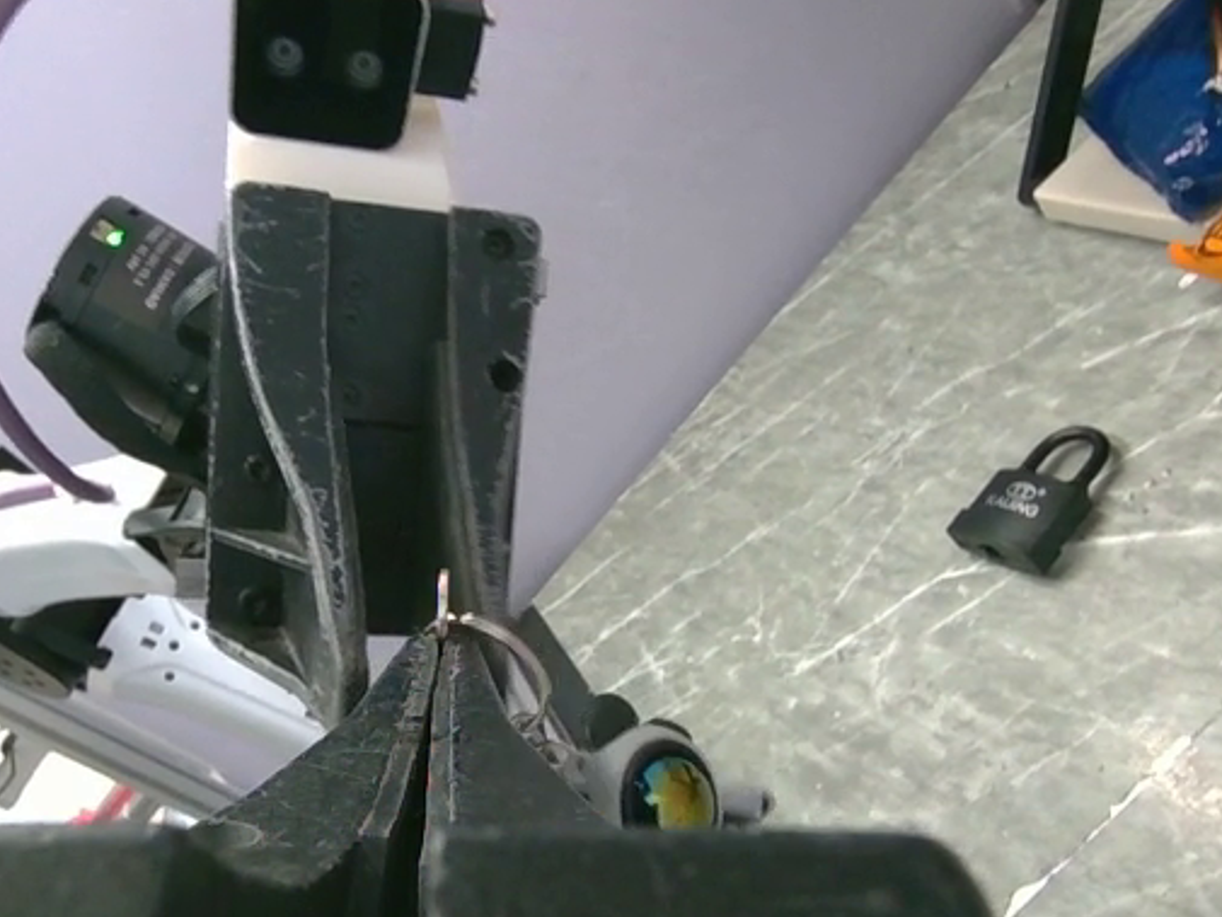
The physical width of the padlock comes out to 48 millimeters.
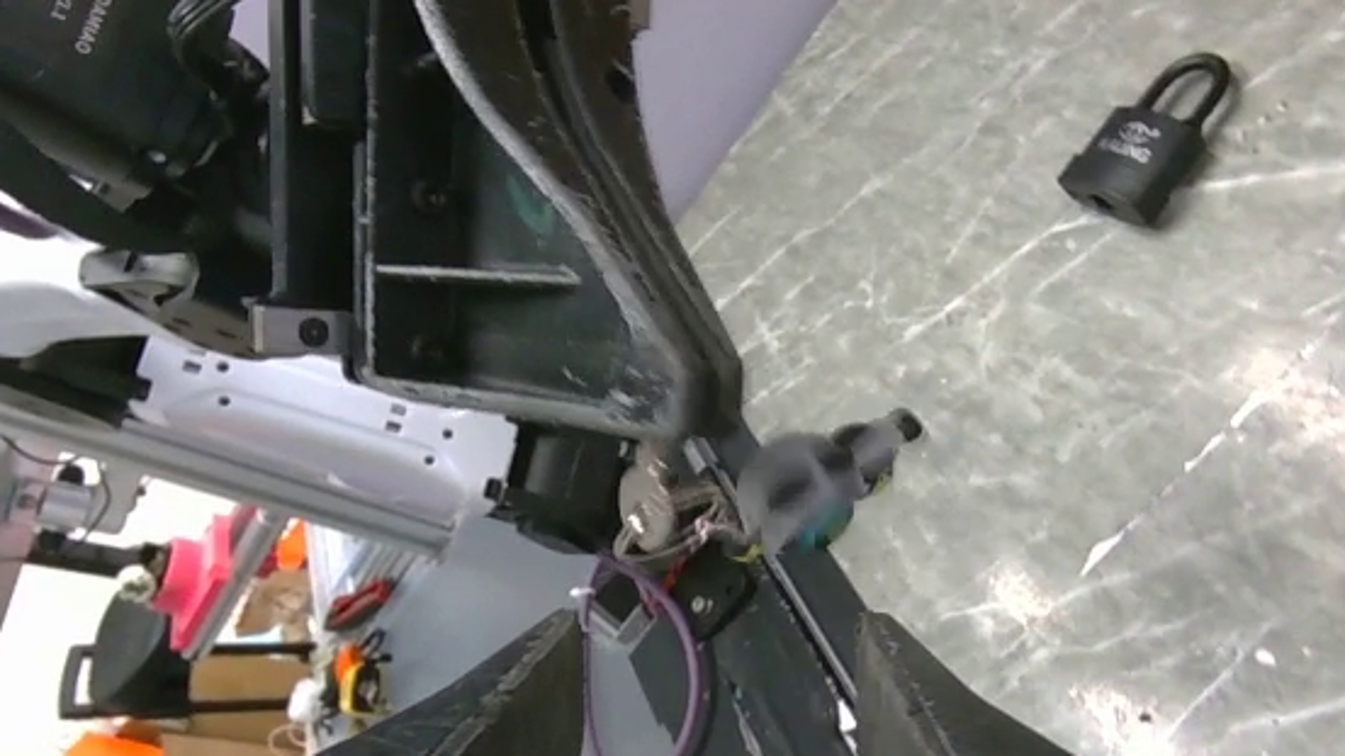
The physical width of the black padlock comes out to 51 millimeters.
